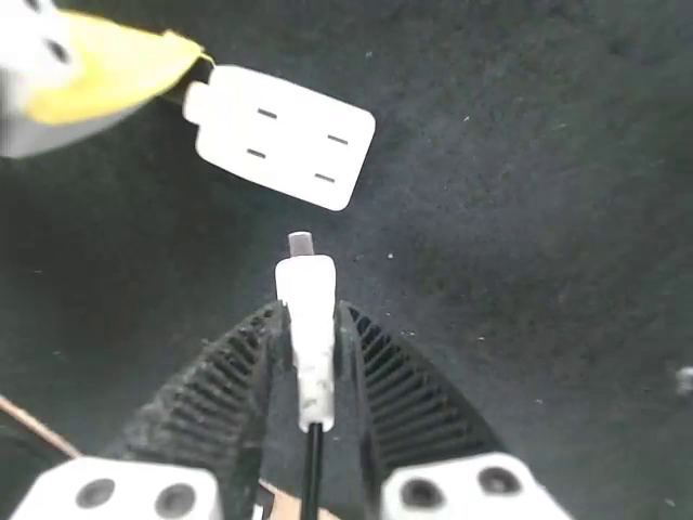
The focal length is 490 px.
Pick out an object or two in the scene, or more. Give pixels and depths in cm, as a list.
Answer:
- white two-prong plug (305, 294): 12.7 cm
- white outlet socket (284, 137): 14.8 cm

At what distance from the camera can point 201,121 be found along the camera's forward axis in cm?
14.9

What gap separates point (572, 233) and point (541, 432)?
0.282 feet

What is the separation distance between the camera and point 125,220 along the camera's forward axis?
17.4 cm

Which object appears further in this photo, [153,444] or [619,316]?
[619,316]

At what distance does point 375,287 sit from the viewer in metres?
0.181

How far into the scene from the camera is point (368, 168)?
0.545 ft

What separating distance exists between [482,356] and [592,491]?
8.6cm

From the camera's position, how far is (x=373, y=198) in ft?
0.556

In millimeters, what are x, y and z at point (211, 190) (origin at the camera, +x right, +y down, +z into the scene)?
(-44, -22, 169)

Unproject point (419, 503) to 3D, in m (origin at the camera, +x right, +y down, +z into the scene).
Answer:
(0.012, 0.038, 0.075)

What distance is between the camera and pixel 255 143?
0.149 metres

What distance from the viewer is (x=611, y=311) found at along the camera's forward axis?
0.603 feet

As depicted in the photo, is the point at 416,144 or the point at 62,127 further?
the point at 416,144

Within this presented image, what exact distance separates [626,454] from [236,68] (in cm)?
21.3

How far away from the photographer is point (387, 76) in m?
0.156

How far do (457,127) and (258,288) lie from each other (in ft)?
0.296

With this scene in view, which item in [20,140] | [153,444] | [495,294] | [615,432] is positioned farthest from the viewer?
[615,432]
